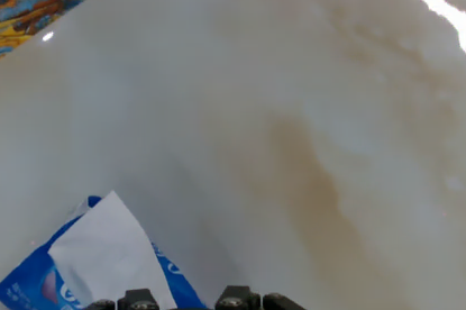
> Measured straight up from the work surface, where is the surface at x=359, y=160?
Around 0.0 inches.
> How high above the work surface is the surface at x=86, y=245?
Around 2.0 inches.
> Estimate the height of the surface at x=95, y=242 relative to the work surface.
Around 2.0 inches.
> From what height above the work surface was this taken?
Around 15.5 inches.
